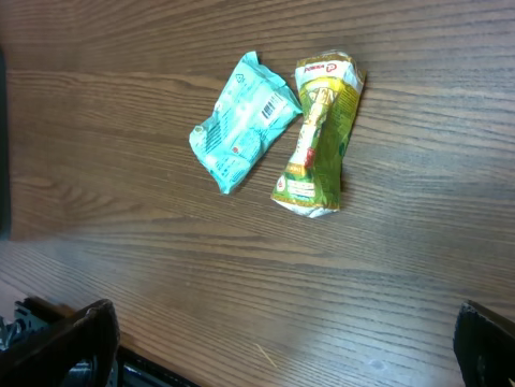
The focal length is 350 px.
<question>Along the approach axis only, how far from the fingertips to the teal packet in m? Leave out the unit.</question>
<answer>0.268</answer>
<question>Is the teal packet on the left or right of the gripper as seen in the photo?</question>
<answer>left</answer>
